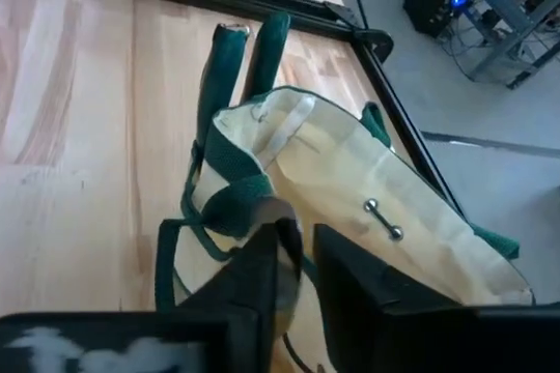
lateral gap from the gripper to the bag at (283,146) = Left: 1 mm
